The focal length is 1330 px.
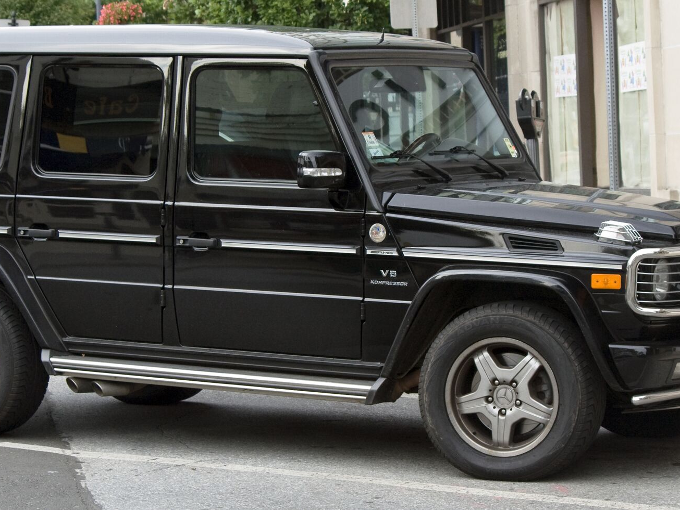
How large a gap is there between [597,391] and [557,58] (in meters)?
13.7

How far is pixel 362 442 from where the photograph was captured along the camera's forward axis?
21.9 feet

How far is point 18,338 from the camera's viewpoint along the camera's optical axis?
260 inches

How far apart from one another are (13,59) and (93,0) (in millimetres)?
62273

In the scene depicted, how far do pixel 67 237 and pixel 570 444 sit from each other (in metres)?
2.63

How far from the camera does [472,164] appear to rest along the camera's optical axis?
6429mm

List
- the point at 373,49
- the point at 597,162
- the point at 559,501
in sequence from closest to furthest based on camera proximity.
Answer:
1. the point at 559,501
2. the point at 373,49
3. the point at 597,162

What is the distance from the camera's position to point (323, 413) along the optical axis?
746 cm

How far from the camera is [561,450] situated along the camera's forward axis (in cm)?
550

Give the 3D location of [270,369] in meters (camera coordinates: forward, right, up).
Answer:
(6.09, -0.32, -0.52)

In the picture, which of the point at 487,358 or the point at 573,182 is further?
the point at 573,182

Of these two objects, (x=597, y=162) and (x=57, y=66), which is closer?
(x=57, y=66)

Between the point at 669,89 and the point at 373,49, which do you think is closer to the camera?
the point at 373,49

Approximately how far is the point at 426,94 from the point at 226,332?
4.99 feet

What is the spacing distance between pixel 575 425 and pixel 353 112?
173 centimetres

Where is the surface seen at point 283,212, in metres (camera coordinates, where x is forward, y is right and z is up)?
(6.00, -0.26, 0.19)

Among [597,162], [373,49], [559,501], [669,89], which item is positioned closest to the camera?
[559,501]

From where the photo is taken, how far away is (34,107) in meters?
6.64

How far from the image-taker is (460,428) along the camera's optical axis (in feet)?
18.7

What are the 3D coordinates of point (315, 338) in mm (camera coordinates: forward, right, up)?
(5972, -110, -376)

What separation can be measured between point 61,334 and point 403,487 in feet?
6.45

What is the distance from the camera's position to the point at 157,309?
6307 mm

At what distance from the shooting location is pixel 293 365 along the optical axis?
238 inches
